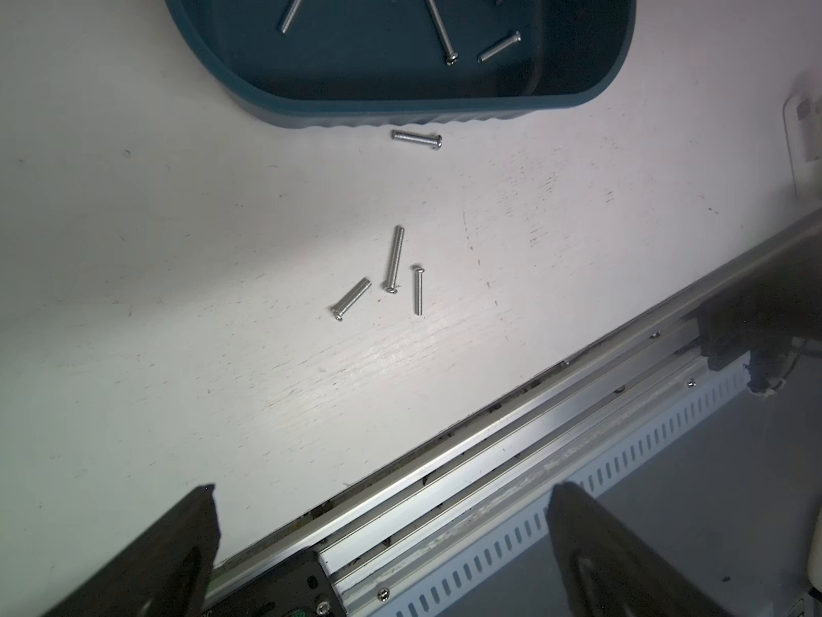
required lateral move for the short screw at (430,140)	right
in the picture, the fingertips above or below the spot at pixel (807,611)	above
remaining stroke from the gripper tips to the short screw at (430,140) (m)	0.194
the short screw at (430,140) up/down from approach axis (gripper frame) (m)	up: 0.075
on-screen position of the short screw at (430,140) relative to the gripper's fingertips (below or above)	above
